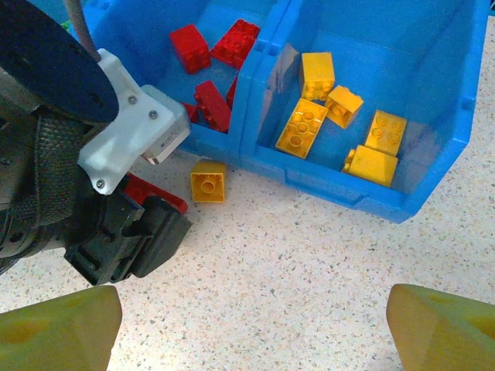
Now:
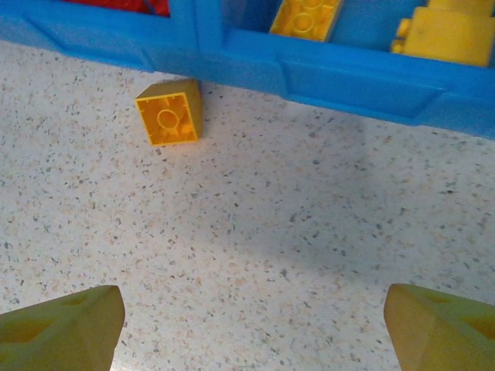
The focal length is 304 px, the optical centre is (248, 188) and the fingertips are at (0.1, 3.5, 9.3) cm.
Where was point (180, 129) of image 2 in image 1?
[213, 193]
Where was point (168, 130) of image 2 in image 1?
[206, 193]
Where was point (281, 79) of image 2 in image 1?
[282, 176]
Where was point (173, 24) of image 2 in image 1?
[228, 138]
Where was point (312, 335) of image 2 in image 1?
[287, 331]
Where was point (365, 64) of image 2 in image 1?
[328, 176]
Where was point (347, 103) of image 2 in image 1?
[317, 192]
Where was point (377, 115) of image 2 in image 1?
[333, 201]
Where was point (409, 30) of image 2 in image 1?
[353, 156]
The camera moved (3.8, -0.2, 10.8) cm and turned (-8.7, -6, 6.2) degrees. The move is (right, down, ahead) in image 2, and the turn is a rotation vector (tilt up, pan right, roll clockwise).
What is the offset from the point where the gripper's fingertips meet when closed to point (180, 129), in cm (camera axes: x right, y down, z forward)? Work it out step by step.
Match in image 1: (213, 193)
Lens distortion: small
Without the rotation = (213, 193) rotated by (8.7, 6, -6.2) degrees = (243, 149)
Parallax in x = 243 − 180 = 63 px
Pixels from centre = 243 − 248 = -5 px
Depth = (focal length × move right − pixels from centre × move ahead) ÷ parallax = (304 × 3.8 − (-5) × 10.8) ÷ 63 = (1155.2 − (-54)) ÷ 63 = 1209.2 ÷ 63 = 19.2 cm
Right of the camera = (x − centre x) × depth ÷ focal length = (180 − 248) × 19.2 ÷ 304 = -4.3 cm
Down from the camera = (y − centre y) × depth ÷ focal length = (129 − 188) × 19.2 ÷ 304 = -3.7 cm
Offset = (right, down, depth) − fingertips = (-4.3, -3.7, 19.2) − (0.1, 3.5, 9.3) = (-4.4, -7.2, 9.9) cm
Between the fingers? no
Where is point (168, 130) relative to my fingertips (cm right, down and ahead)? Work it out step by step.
Match in image 1: (206, 193)
Lens distortion: small
Without the rotation = (206, 193) rotated by (8.7, 6, -6.2) degrees = (236, 150)
Parallax in x = 236 − 168 = 68 px
Pixels from centre = 236 − 248 = -12 px
Depth = (focal length × move right − pixels from centre × move ahead) ÷ parallax = (304 × 3.8 − (-12) × 10.8) ÷ 68 = (1155.2 − (-129.6)) ÷ 68 = 1284.8 ÷ 68 = 18.9 cm
Right of the camera = (x − centre x) × depth ÷ focal length = (168 − 248) × 18.9 ÷ 304 = -5.0 cm
Down from the camera = (y − centre y) × depth ÷ focal length = (130 − 188) × 18.9 ÷ 304 = -3.6 cm
Offset = (right, down, depth) − fingertips = (-5.0, -3.6, 18.9) − (0.1, 3.5, 9.3) = (-5.1, -7.1, 9.6) cm
Between the fingers? no
